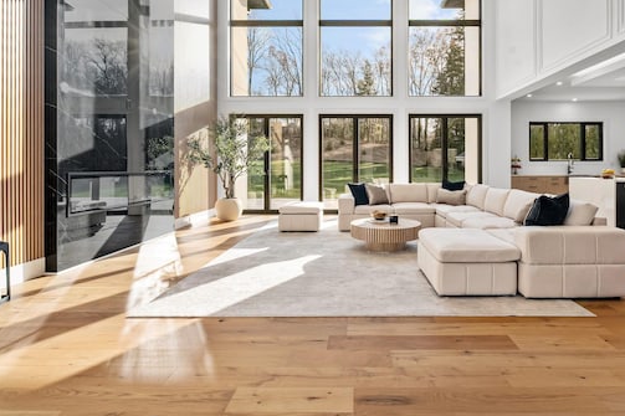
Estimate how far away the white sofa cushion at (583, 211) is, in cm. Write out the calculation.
Edges: (567, 212), (597, 212)
Actual size ~ 28.3 cm
Apparent size = 597 - 567 = 30 px
Focal length ~ 420 px
Distance = focal length * actual size / apparent size = 420 * 28.3 / 30 = 396.2 cm
